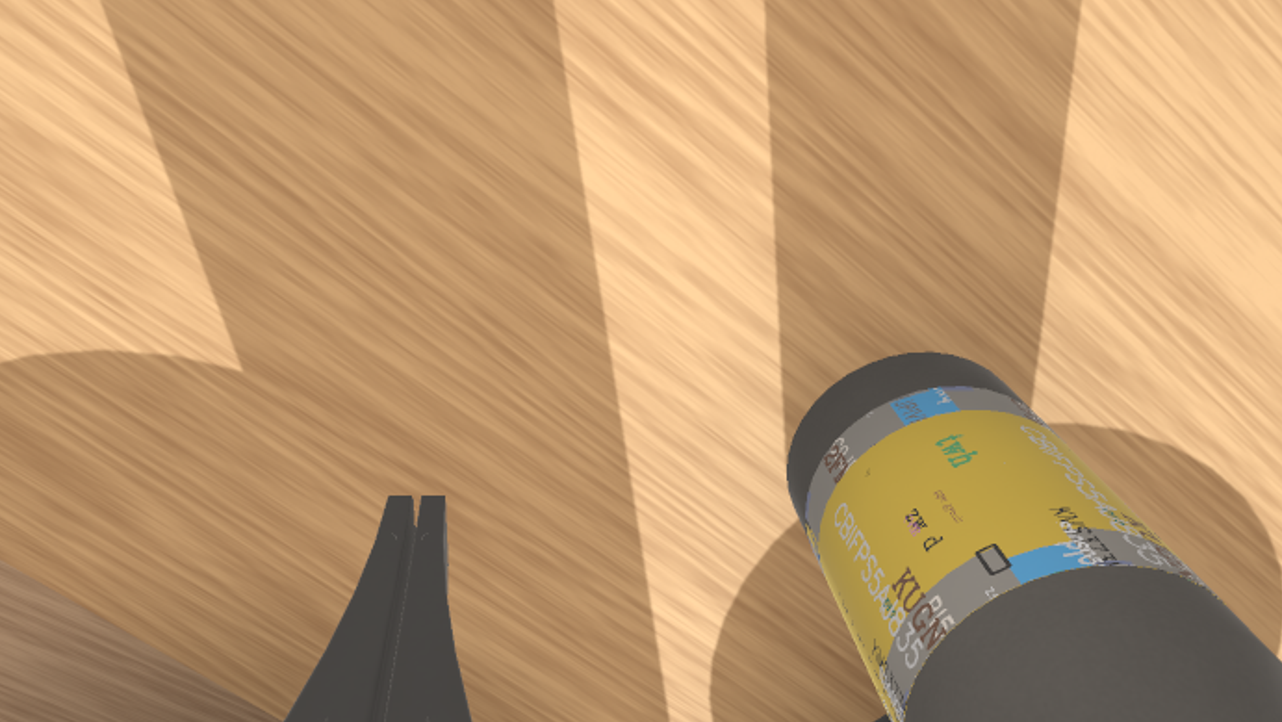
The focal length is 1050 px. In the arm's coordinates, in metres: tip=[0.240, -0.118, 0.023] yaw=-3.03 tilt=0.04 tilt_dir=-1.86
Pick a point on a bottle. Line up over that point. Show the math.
Bottle: at (1028, 605)
Spot straight below the gripper: (461, 219)
Gap right in the image ~ 0.074 m
Gap up in the image ~ -0.030 m
Image right, in the arm's axes = (cos(yaw), sin(yaw)) = (cos(-3.03), sin(-3.03)) = (-0.994, -0.111)
Image up, in the arm's axes = (-sin(yaw), cos(yaw)) = (0.111, -0.994)
Move = gap right * image right + gap up * image up = 0.074 * (-0.994, -0.111) + (-0.030) * (0.111, -0.994) = (-0.077, 0.022) m
Goal = tip + move = (0.240, -0.118) + (-0.077, 0.022) = (0.163, -0.096) m
Length of the move = sqrt((-0.077)**2 + 0.022**2) = 0.080 m
Lined up to begin with (within 0.02 m)? 0.080 >= 0.02, so no
